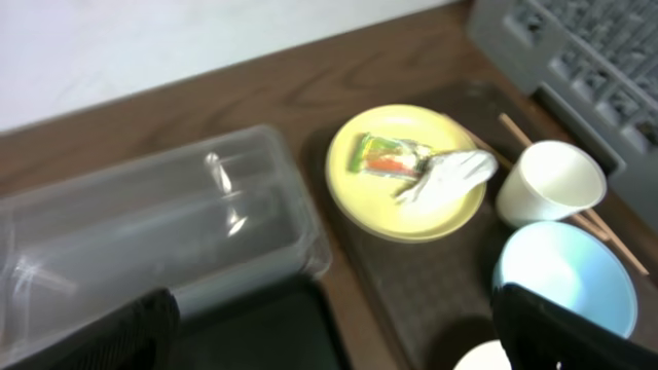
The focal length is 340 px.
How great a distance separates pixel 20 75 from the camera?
0.398 m

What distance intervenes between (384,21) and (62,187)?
0.507 meters

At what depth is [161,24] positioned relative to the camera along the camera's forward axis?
0.418m

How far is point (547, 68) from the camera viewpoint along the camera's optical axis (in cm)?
43.5

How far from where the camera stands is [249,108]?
0.466m

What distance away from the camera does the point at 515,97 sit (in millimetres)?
480

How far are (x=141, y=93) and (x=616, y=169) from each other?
0.632 metres

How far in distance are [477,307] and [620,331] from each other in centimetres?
11.6

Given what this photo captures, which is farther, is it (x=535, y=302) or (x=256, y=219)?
(x=256, y=219)

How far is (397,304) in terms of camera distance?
0.341 m

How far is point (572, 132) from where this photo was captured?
1.441 feet

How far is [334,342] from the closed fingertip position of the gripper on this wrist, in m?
0.254

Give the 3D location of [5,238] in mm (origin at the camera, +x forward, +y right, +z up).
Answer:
(320, -315, -52)

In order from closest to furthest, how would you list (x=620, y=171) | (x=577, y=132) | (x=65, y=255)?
(x=65, y=255) → (x=620, y=171) → (x=577, y=132)

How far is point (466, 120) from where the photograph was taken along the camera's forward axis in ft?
1.491

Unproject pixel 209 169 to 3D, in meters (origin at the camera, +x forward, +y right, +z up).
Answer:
(0.353, -0.130, 0.018)

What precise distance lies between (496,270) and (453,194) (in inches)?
3.61

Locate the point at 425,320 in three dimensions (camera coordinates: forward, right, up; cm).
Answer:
(33.4, 9.4, -13.5)

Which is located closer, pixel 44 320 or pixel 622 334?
pixel 622 334

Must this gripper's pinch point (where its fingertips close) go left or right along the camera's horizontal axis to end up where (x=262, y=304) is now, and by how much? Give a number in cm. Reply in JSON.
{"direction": "left", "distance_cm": 6.9}

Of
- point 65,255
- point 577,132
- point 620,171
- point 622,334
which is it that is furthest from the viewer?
point 577,132

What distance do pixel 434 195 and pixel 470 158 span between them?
60mm

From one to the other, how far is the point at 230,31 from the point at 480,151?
36.7 centimetres

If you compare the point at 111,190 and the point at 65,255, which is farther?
the point at 65,255

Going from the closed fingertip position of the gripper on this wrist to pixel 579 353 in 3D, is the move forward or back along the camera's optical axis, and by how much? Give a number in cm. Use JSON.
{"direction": "back", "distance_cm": 3.1}

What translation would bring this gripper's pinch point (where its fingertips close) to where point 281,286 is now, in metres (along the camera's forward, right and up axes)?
(0.246, -0.051, -0.069)

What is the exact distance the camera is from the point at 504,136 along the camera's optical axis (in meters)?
0.443
